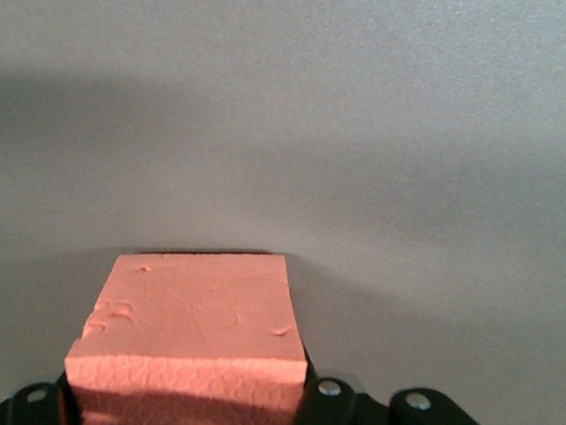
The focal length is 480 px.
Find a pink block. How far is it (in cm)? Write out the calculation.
Location: (188, 364)
Opposite edges: (67, 357), (304, 357)
Span in the image = 304 - 67 = 237 px
Actual span ~ 5.8 cm
Depth = focal length * actual span / span in the image = 480 * 5.8 / 237 = 11.7 cm
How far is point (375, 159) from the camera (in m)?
0.168
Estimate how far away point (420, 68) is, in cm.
16.1
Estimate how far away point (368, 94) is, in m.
0.163
